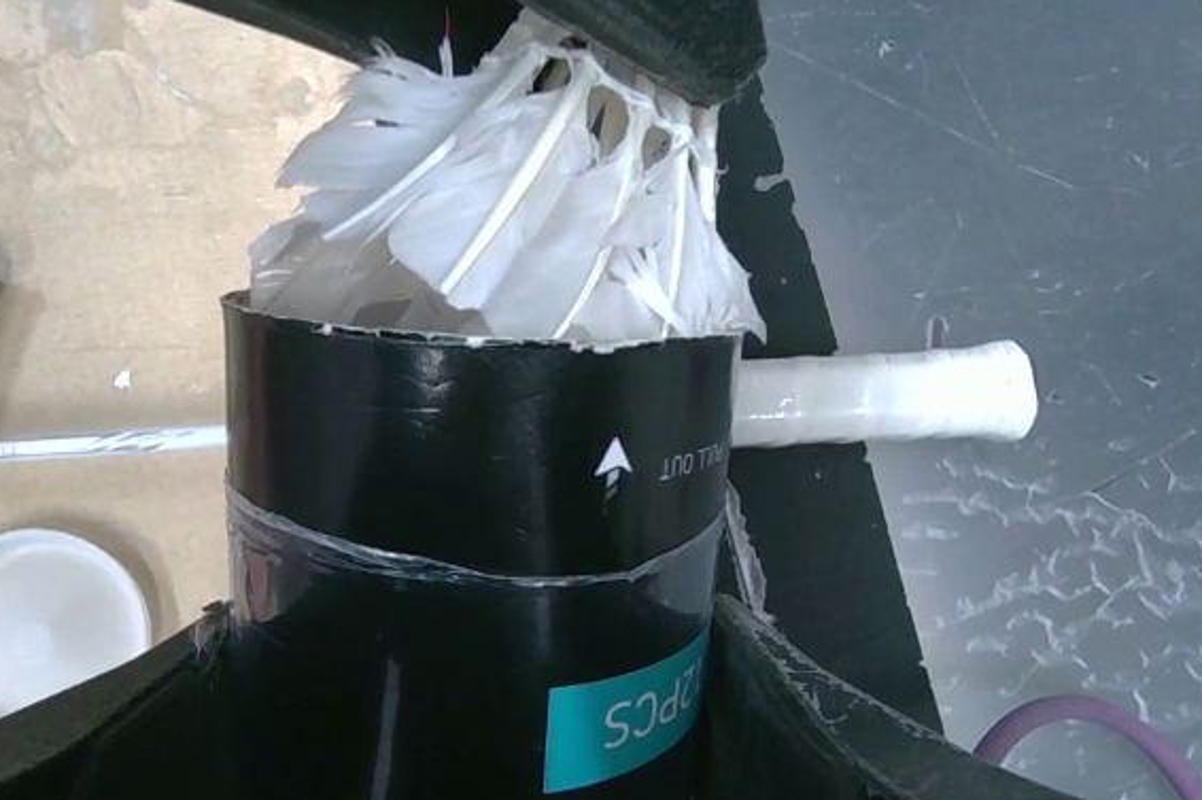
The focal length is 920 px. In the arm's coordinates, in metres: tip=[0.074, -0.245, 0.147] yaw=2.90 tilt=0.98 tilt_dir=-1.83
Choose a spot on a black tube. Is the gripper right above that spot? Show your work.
Black tube: at (476, 563)
Where the gripper would land: (494, 619)
Offset right in the picture ≈ 0.000 m
Offset up in the picture ≈ 0.006 m
Picture right, in the arm's axes = (cos(yaw), sin(yaw)) = (cos(2.90), sin(2.90)) = (-0.971, 0.239)
Picture up, in the arm's axes = (-sin(yaw), cos(yaw)) = (-0.239, -0.971)
Move = offset right * picture right + offset up * picture up = 0.000 * (-0.971, 0.239) + 0.006 * (-0.239, -0.971) = (-0.001, -0.006) m
Target = tip + move = (0.074, -0.245) + (-0.001, -0.006) = (0.073, -0.251) m
Length of the move = sqrt((-0.001)^2 + (-0.006)^2) = 0.006 m
Lined up (within 0.02 m)? 0.006 < 0.02, so yes
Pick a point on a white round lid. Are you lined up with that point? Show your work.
White round lid: at (28, 627)
Where the gripper would land: (494, 619)
Offset right in the picture ≈ -0.142 m
Offset up in the picture ≈ -0.005 m
Picture right, in the arm's axes = (cos(yaw), sin(yaw)) = (cos(2.90), sin(2.90)) = (-0.971, 0.239)
Picture up, in the arm's axes = (-sin(yaw), cos(yaw)) = (-0.239, -0.971)
Move = offset right * picture right + offset up * picture up = -0.142 * (-0.971, 0.239) + (-0.005) * (-0.239, -0.971) = (0.139, -0.029) m
Target = tip + move = (0.074, -0.245) + (0.139, -0.029) = (0.213, -0.274) m
Length of the move = sqrt(0.139^2 + (-0.029)^2) = 0.142 m
Lined up (within 0.02 m)? 0.142 >= 0.02, so no
